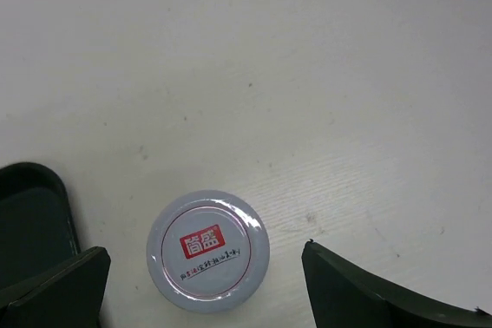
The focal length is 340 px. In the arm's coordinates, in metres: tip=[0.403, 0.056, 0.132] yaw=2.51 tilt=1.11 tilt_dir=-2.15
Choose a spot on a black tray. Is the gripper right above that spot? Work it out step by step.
Black tray: at (4, 223)
Where the gripper would land: (210, 256)
Error right in the picture ~ -0.188 m
Error up in the picture ~ 0.042 m
Picture right, in the arm's axes = (cos(yaw), sin(yaw)) = (cos(2.51), sin(2.51)) = (-0.807, 0.590)
Picture up, in the arm's axes = (-sin(yaw), cos(yaw)) = (-0.590, -0.807)
Move = error right * picture right + error up * picture up = -0.188 * (-0.807, 0.590) + 0.042 * (-0.590, -0.807) = (0.127, -0.145) m
Goal = tip + move = (0.403, 0.056) + (0.127, -0.145) = (0.530, -0.089) m
Distance to move = sqrt(0.127**2 + (-0.145)**2) = 0.193 m
Lined up (within 0.02 m)? 0.193 >= 0.02, so no
